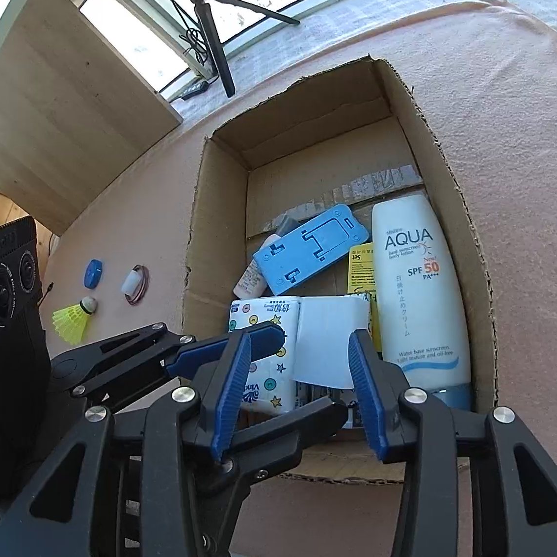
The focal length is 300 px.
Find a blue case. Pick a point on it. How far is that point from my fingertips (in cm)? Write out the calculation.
Where the fingertips would meet: pixel (301, 343), depth: about 12.9 cm
Blue case: pixel (325, 239), depth: about 20.7 cm
Forward = object depth - fingertip depth = 20.7 - 12.9 = 7.8 cm
Right of the fingertips: about 1.7 cm
Down from the fingertips: about -5.1 cm
Total distance = sqrt(forward^2 + right^2 + down^2) = sqrt(7.8^2 + 1.7^2 + (-5.1)^2) = 9.5 cm
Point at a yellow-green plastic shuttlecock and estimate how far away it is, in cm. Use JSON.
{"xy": [69, 321], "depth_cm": 35.4}
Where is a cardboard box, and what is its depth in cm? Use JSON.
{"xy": [347, 135], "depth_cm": 24.7}
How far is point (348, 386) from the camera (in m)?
0.140
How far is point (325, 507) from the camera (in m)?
0.153
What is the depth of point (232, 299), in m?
0.226
